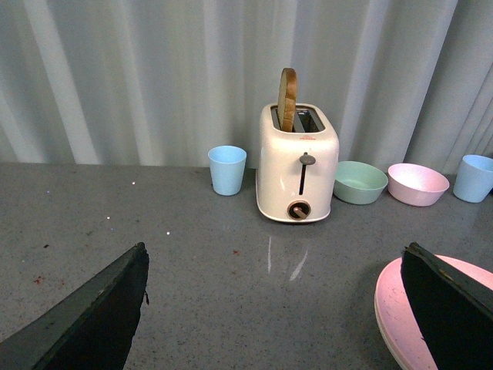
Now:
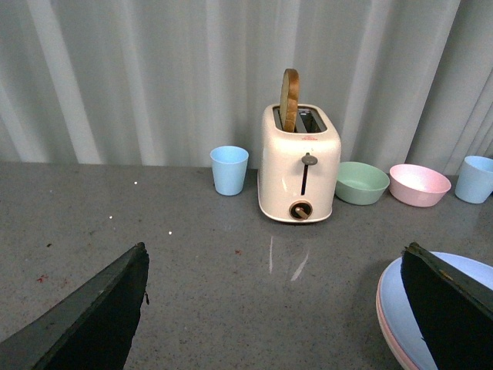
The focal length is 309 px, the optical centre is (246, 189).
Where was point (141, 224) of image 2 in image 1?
[139, 225]
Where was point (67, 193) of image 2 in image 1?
[64, 194]
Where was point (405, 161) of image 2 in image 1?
[403, 160]
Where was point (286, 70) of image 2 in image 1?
[284, 69]
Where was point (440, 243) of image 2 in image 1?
[438, 243]
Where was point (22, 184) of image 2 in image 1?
[19, 185]
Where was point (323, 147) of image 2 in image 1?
[321, 147]
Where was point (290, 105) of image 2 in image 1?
[287, 105]
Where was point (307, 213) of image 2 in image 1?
[306, 212]
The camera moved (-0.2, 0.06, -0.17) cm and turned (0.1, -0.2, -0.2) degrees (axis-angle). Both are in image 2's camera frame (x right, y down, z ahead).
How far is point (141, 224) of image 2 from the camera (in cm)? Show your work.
Same point in image 1: (139, 225)
Lens distortion: small
Corrected for the turn = (139, 225) rotated by (-0.1, 0.2, 0.2) degrees = (140, 225)
Disparity in x = 140 - 141 = -1 px, too small to triangulate
Depth ≈ 55.3 cm
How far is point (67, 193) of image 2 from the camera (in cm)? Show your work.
Same point in image 1: (64, 194)
Lens distortion: small
Corrected for the turn = (64, 194) rotated by (-0.1, 0.2, 0.2) degrees = (65, 194)
Disparity in x = 65 - 67 = -2 px, too small to triangulate
Depth ≈ 63.4 cm
